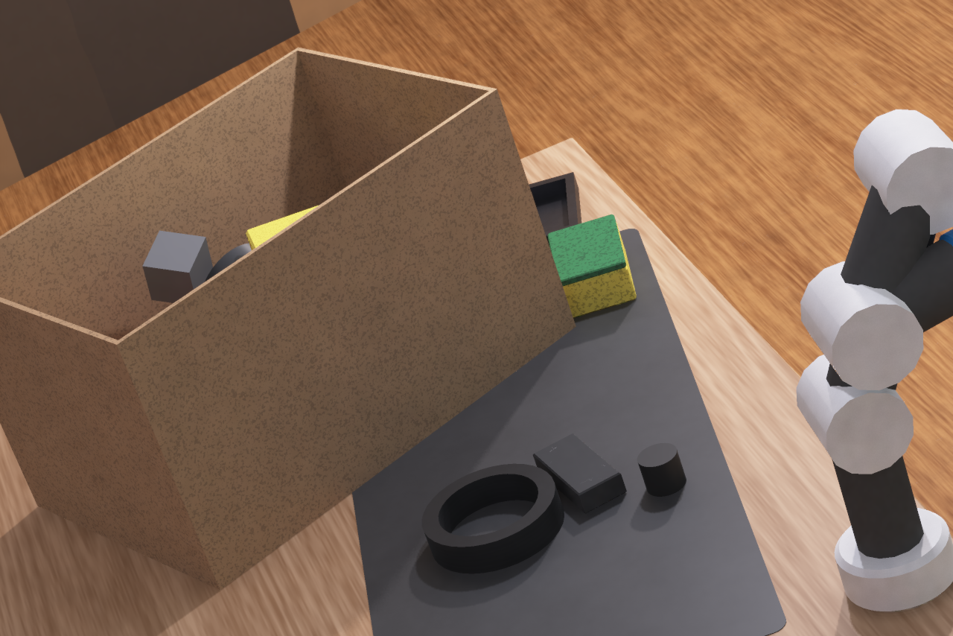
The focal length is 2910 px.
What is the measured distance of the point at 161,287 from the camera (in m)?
2.325

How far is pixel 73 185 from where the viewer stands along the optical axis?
474.7 cm

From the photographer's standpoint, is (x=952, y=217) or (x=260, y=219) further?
(x=260, y=219)

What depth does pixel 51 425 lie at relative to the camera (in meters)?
2.245

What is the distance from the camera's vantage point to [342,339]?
219.7cm

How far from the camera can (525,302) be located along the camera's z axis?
7.575 ft

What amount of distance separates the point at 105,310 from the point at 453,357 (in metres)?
0.300

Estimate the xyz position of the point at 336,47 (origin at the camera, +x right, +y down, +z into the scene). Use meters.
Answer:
(-0.237, -0.457, 4.915)

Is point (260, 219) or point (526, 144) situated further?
point (526, 144)

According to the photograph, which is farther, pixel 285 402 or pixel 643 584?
pixel 285 402

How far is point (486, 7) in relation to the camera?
4865mm

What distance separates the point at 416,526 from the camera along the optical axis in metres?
2.163

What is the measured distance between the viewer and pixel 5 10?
15.531 feet

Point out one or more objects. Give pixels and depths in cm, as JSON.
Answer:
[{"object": "cap", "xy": [661, 469], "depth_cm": 208.5}]

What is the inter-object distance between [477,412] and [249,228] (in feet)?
0.953

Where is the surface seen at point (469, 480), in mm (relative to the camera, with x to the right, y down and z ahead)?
(-5, 120, 2149)

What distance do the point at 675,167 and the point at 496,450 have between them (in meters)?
1.976

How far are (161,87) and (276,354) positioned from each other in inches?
110.74
